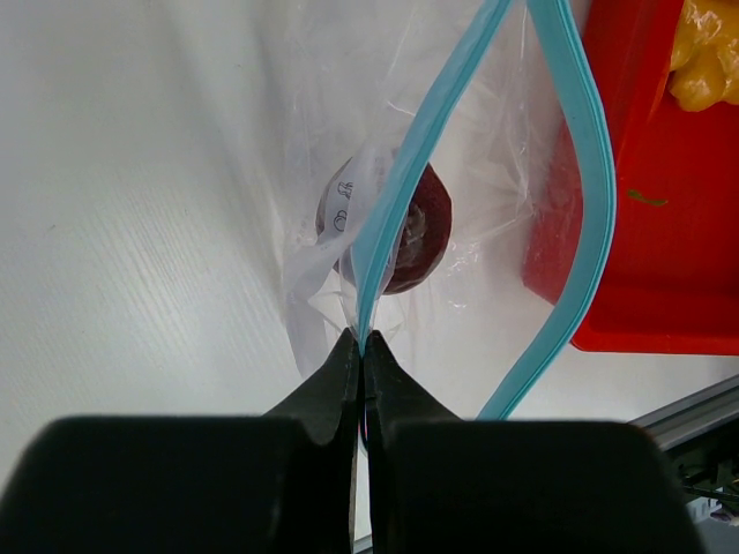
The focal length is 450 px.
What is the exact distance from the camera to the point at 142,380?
27.2cm

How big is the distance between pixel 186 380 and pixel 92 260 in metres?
0.089

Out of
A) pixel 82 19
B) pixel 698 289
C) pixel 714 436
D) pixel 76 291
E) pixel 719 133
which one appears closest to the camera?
pixel 82 19

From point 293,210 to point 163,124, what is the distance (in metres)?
0.081

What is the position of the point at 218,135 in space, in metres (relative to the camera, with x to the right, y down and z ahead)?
(-0.082, -0.079, 0.242)

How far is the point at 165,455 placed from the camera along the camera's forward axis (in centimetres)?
3.1

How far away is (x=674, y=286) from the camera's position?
35.9 centimetres

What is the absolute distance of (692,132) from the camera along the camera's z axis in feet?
1.044

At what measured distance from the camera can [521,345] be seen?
1.115ft

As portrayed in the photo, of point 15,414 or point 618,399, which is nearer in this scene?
point 15,414

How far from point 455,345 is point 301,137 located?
0.581 ft

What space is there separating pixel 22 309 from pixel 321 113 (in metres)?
0.196

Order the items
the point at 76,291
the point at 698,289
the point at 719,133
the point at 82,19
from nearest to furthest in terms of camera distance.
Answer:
the point at 82,19 < the point at 76,291 < the point at 719,133 < the point at 698,289

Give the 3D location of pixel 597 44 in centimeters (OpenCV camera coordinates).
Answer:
(13.3, -14.0, 26.2)

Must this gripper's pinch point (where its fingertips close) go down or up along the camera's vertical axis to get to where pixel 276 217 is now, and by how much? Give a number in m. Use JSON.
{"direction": "up", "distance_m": 0.057}

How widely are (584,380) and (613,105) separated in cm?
22.6

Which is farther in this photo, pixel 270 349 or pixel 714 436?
pixel 714 436

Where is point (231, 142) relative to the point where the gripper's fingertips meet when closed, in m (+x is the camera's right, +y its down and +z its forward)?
(-0.074, -0.095, 0.095)

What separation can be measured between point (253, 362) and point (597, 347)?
0.685 ft

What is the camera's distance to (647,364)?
384 millimetres

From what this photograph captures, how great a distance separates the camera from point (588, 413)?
15.08 inches

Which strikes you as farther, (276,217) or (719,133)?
(719,133)

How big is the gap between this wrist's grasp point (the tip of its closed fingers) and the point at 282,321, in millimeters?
145

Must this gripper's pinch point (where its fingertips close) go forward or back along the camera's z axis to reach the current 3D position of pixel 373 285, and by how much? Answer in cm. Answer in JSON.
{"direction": "back", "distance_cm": 2.8}

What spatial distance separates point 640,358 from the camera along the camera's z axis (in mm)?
380

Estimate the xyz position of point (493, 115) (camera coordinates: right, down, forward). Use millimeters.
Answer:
(76, -103, 280)

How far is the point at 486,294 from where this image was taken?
31.9 centimetres
